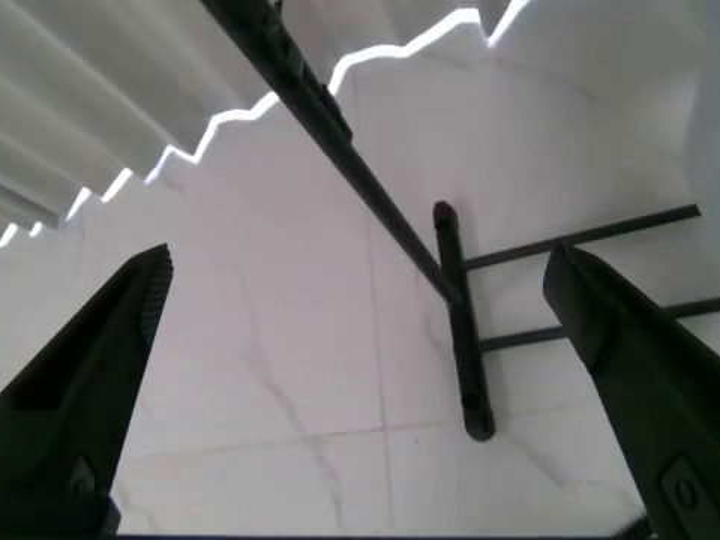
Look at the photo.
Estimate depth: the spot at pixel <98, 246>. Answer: 129.3 centimeters
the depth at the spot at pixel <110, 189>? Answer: 136.5 centimeters
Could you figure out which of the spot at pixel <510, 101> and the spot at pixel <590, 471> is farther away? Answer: the spot at pixel <510, 101>
